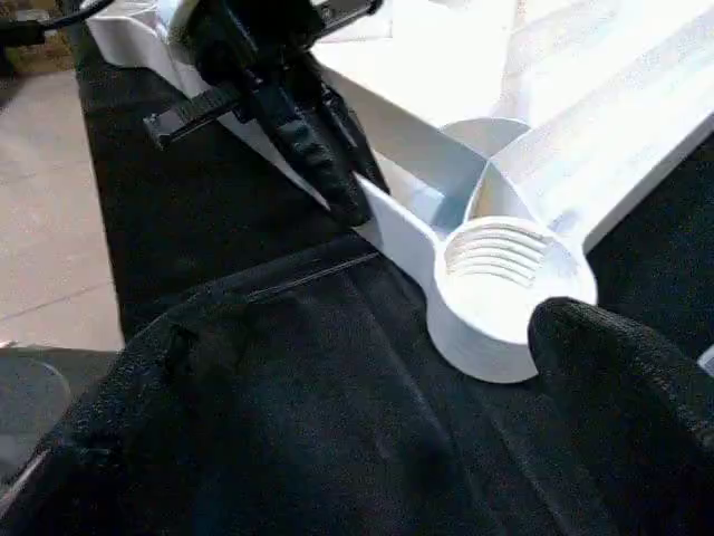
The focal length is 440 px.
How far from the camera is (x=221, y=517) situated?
5.87 inches

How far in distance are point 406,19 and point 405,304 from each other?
0.938 ft

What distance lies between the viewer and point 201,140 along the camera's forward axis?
284 millimetres

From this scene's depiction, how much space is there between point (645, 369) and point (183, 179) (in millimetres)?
253

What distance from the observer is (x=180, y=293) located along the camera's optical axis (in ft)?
0.679

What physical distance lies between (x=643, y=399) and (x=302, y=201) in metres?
0.207

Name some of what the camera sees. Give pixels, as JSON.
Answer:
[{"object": "threaded socket", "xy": [502, 262]}]

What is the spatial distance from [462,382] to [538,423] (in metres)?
0.032

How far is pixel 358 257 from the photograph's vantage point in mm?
221

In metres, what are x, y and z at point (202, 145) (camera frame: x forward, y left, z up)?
(0.281, 0.096, 0.081)

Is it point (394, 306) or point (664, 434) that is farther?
point (394, 306)

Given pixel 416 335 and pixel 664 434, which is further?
pixel 416 335

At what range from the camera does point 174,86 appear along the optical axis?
1.065ft

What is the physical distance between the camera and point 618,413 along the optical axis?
65 mm

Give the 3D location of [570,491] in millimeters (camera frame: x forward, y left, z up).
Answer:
(153, -76, -77)

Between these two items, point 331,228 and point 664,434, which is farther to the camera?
point 331,228

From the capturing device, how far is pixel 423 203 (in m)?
0.245

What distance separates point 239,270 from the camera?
21.5 cm
